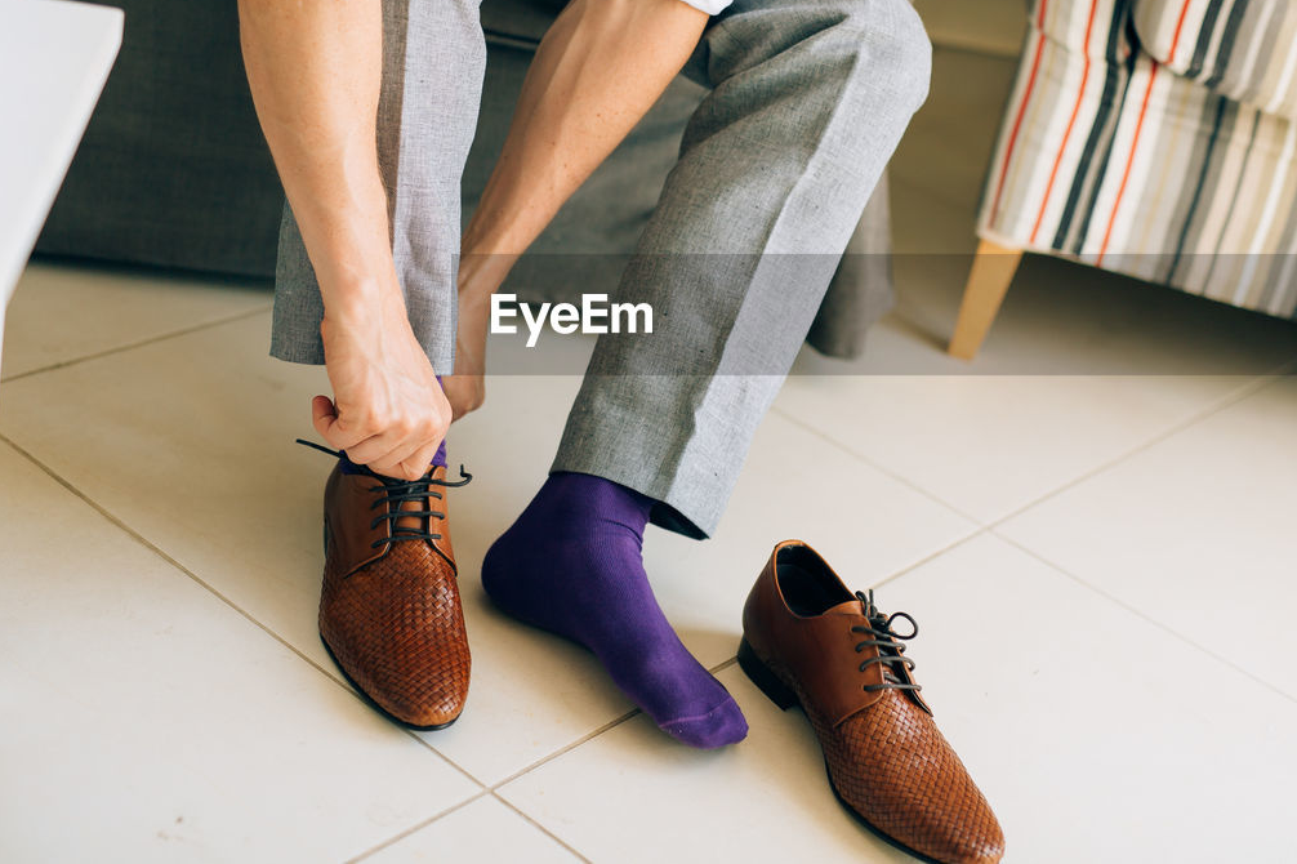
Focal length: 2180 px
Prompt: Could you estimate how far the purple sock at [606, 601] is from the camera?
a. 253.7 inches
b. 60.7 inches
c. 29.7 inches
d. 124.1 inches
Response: b. 60.7 inches

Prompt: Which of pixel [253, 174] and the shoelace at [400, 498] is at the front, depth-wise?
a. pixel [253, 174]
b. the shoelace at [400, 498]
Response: b. the shoelace at [400, 498]

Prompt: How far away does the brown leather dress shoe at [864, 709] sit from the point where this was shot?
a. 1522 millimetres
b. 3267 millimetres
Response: a. 1522 millimetres

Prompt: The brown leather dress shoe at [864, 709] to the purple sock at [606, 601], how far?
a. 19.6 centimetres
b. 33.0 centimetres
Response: a. 19.6 centimetres

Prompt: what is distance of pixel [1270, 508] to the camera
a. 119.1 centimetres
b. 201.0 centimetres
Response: b. 201.0 centimetres

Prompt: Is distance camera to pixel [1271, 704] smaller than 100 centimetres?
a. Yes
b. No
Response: b. No

